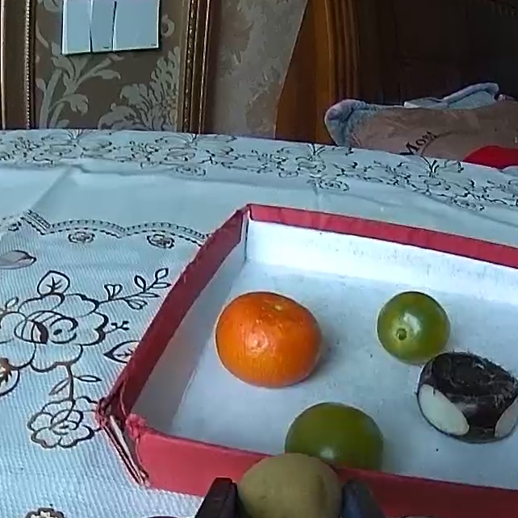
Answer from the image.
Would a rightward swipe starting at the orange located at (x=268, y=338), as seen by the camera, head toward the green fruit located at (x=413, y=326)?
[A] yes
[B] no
[A] yes

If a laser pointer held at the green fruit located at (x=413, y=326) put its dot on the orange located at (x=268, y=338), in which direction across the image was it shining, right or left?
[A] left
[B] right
[A] left

